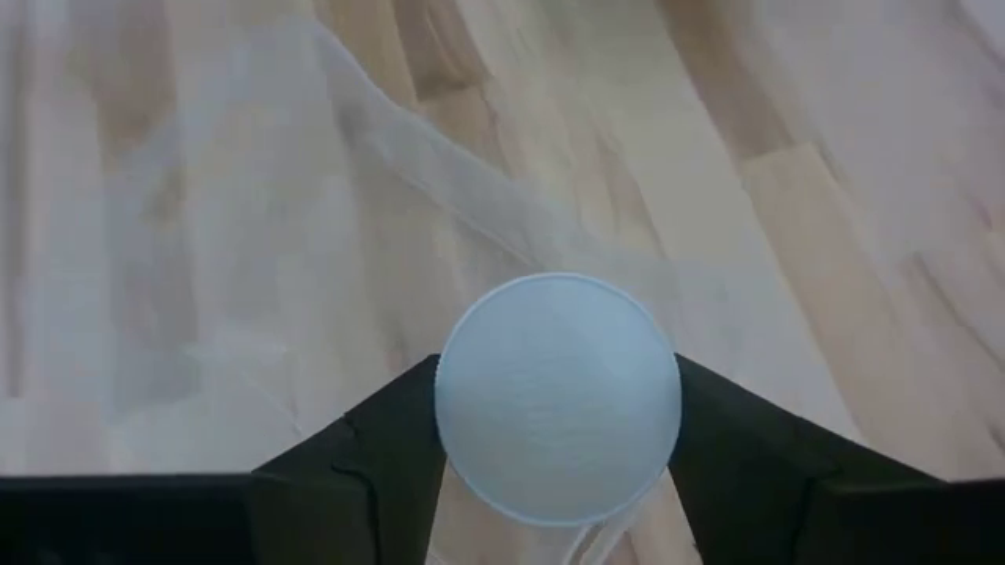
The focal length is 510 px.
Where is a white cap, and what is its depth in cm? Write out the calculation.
Location: (556, 374)
Edges: (558, 273), (558, 524)
Span in the image = 524 - 273 = 251 px
Real span ≈ 4.4 cm
Distance from the camera = focal length · real span / span in the image = 510 · 4.4 / 251 = 8.9 cm
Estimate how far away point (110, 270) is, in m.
0.257
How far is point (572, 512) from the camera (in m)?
0.088
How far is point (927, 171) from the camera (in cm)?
22.1
